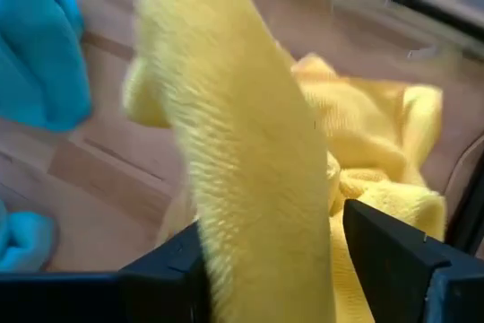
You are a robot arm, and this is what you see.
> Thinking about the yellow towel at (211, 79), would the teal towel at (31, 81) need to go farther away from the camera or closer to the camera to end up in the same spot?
Closer.
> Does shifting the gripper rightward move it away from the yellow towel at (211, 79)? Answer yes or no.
Yes.
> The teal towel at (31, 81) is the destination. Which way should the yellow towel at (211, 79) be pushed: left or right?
Left.
